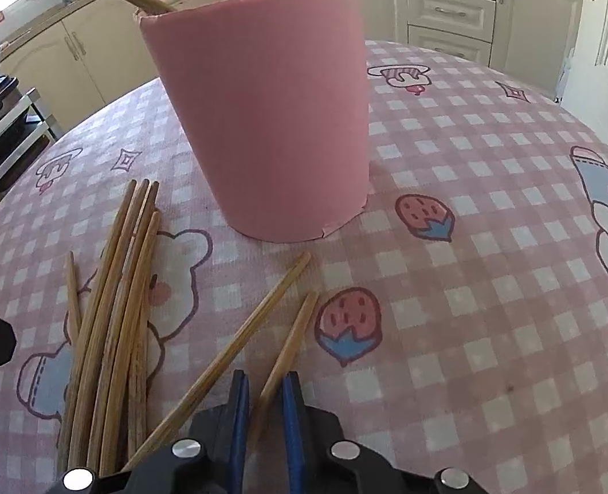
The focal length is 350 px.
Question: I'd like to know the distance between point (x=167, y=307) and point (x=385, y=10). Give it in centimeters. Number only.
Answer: 175.9

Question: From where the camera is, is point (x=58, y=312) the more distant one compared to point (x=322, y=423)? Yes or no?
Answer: Yes.

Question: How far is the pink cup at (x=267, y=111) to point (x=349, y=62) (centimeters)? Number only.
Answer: 3.3

